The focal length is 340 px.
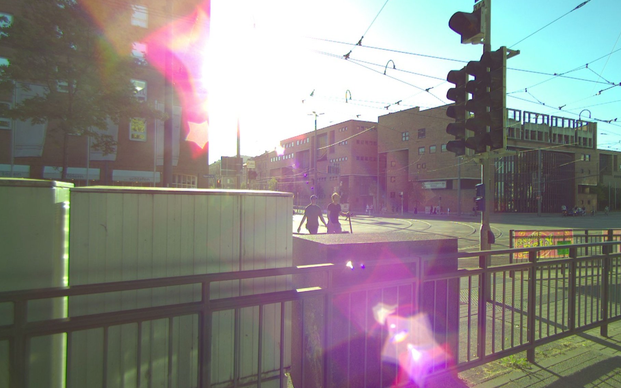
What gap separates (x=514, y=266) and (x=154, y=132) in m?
21.2

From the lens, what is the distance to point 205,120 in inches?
1099

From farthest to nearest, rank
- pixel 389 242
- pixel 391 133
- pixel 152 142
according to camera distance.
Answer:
pixel 391 133
pixel 152 142
pixel 389 242

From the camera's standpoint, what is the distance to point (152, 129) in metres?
21.9

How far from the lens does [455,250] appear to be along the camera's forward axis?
11.0 metres

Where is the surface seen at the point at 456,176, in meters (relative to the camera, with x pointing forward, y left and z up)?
(55.12, -24.23, 2.69)

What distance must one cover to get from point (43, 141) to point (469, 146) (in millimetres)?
27260

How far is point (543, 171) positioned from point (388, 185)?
98.5ft

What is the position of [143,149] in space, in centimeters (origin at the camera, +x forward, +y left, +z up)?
(2581, 1261, 323)

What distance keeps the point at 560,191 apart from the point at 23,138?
82320mm

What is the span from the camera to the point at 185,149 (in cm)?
2720

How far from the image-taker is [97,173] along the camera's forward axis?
24.3 m

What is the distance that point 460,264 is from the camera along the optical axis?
338 inches

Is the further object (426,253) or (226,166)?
(226,166)

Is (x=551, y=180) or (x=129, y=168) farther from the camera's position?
(x=551, y=180)

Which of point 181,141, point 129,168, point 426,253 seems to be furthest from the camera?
point 181,141

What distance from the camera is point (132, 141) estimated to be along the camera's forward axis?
83.7 ft

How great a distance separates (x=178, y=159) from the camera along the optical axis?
88.4 feet

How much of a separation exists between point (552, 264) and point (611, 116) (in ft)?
37.8

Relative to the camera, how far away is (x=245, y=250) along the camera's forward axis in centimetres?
1067

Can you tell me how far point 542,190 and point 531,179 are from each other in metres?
9.42

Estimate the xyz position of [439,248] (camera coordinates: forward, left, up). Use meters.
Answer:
(11.47, -4.47, -1.81)

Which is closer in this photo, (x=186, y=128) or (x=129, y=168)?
(x=129, y=168)
